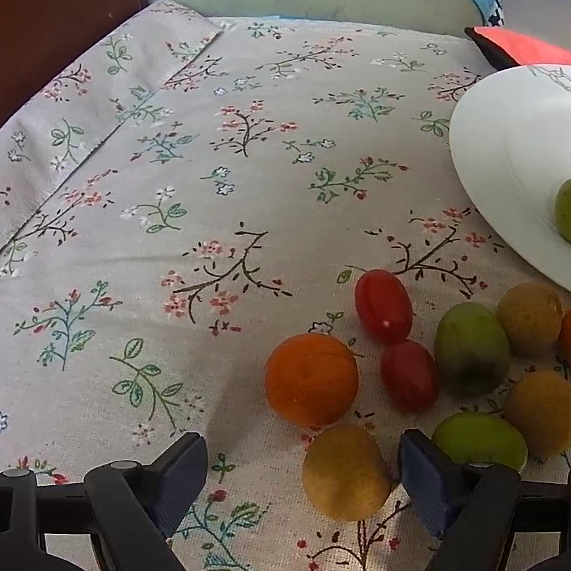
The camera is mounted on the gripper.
Could you check which is nearer to the camera, the yellow-brown fruit at pixel (345, 470) or the floral cloth?
Options: the yellow-brown fruit | the floral cloth
Answer:
the yellow-brown fruit
Compute the depth of the white plate in camera coordinates.
Options: 25 centimeters | 14 centimeters | 45 centimeters | 80 centimeters
Answer:
25 centimeters
